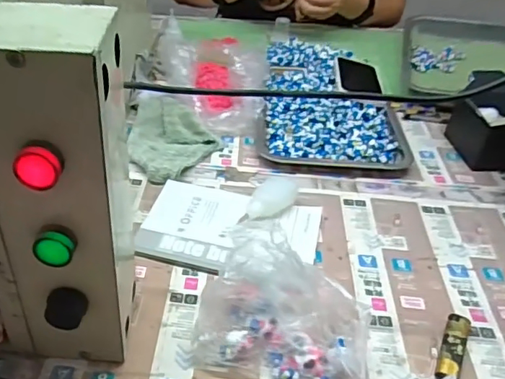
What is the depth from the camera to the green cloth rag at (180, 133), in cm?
72.8
